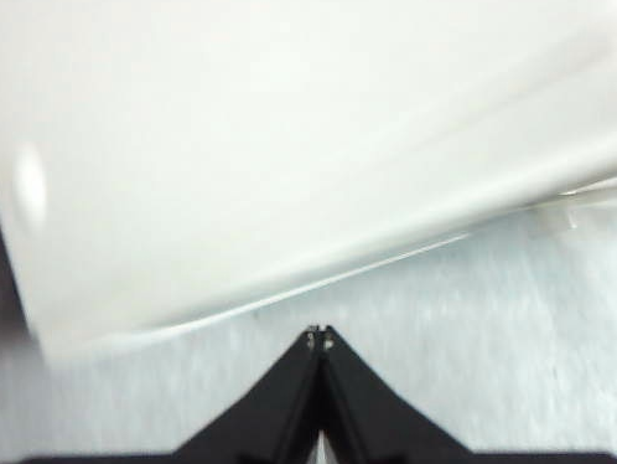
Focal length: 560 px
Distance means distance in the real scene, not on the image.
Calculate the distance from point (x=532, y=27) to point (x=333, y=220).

93mm

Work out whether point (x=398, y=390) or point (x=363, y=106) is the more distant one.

Point (x=398, y=390)

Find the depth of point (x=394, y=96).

189mm

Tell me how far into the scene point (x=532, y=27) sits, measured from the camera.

189mm

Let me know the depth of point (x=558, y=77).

187mm

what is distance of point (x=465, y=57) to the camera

190mm

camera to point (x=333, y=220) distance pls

185mm

